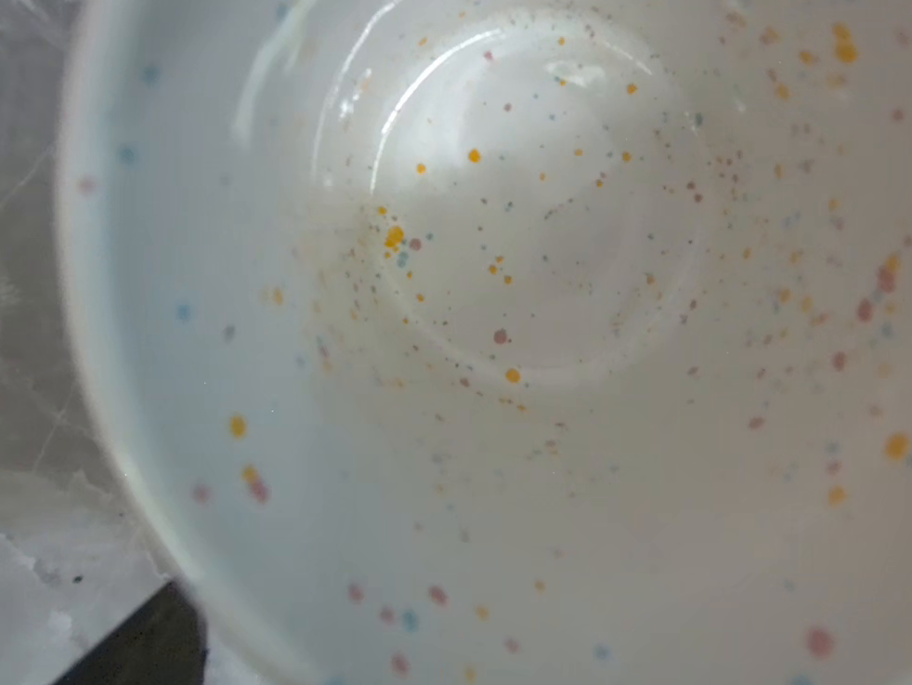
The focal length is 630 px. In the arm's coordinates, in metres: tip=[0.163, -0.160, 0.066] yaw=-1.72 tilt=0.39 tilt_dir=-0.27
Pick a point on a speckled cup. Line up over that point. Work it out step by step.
Speckled cup: pixel (627, 141)
Where the gripper would land: (492, 463)
Error right in the picture ≈ 0.028 m
Error up in the picture ≈ 0.070 m
Picture right, in the arm's axes = (cos(yaw), sin(yaw)) = (cos(-1.72), sin(-1.72)) = (-0.149, -0.989)
Picture up, in the arm's axes = (-sin(yaw), cos(yaw)) = (0.989, -0.149)
Move = error right × picture right + error up × picture up = 0.028 × (-0.149, -0.989) + 0.070 × (0.989, -0.149) = (0.065, -0.038) m
Goal = tip + move = (0.163, -0.160) + (0.065, -0.038) = (0.228, -0.198) m
Length of the move = √(0.065² + (-0.038)²) = 0.075 m
Lined up to begin with (within 0.02 m)? 0.075 ≥ 0.02, so no
